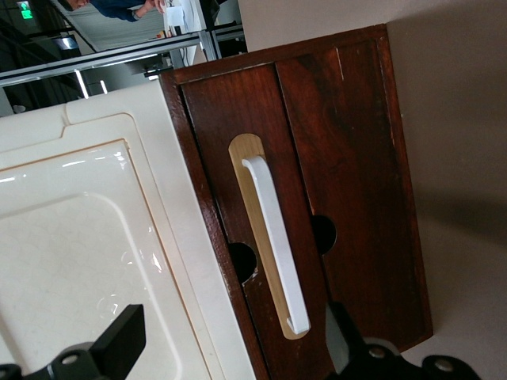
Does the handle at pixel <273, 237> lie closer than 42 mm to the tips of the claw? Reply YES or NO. NO.
